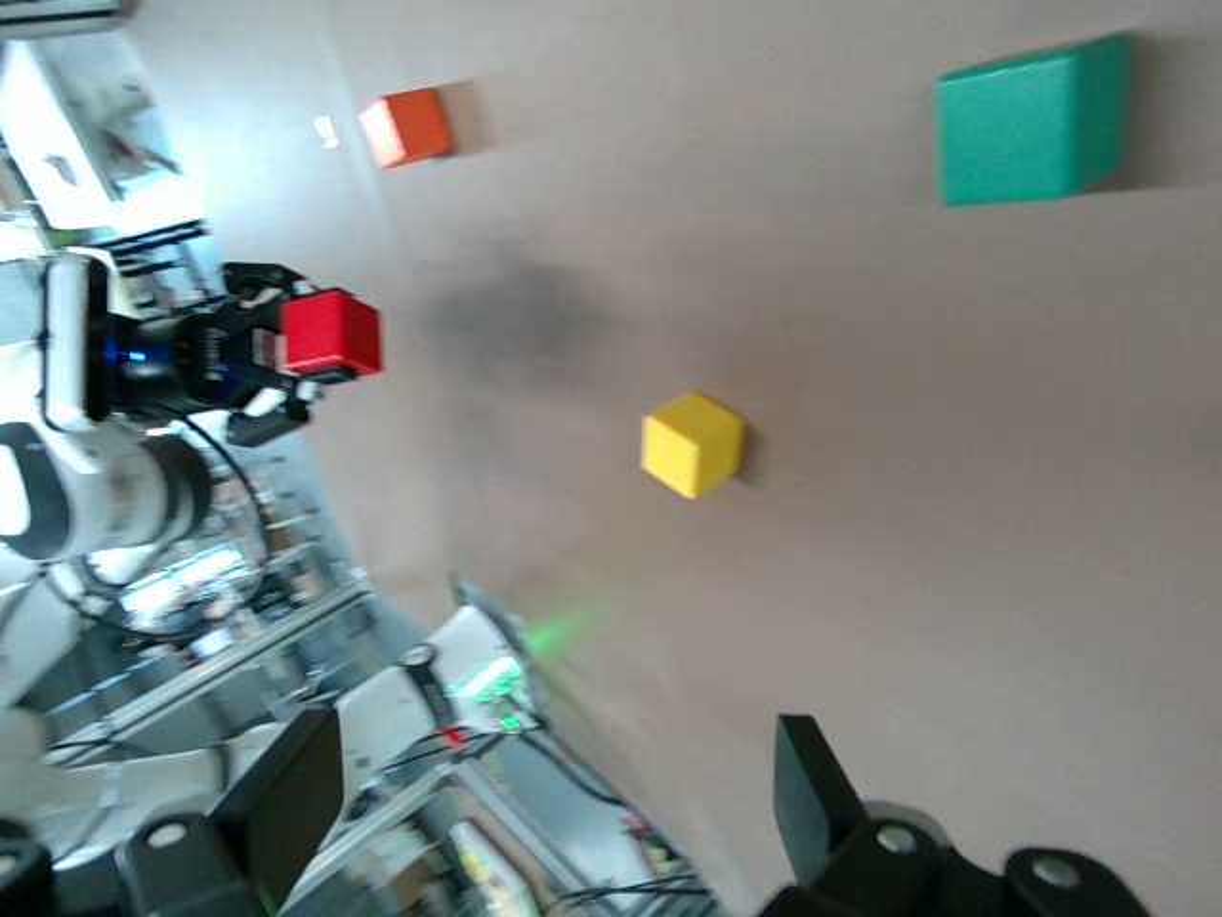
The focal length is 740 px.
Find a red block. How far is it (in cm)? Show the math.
Pixel: (333, 333)
Edges: (287, 342), (379, 327)
Size in pixels = sqrt((379 - 287)^2 + (342 - 327)^2) = 93 px
Physical size ≈ 6.2 cm
Depth = focal length * physical size / size in pixels = 740 * 6.2 / 93 = 49.3 cm
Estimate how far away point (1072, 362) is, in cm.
33.7
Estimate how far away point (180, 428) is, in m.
0.576
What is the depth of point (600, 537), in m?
0.740
